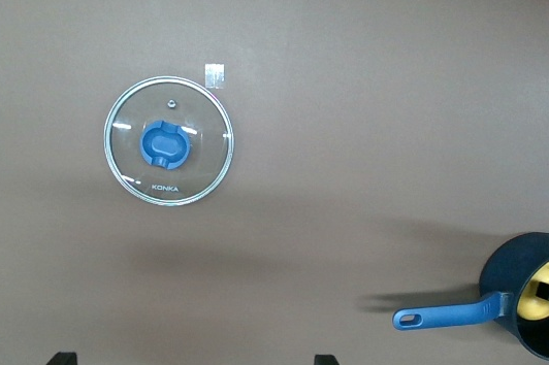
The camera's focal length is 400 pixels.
Suppose the lens faces north horizontally: is the pot at pixel (509, 268) more to the east or west of the image centre? -> east
If this photo were printed and then turned round through a half circle, which side would the lid be on, left or right? -> right
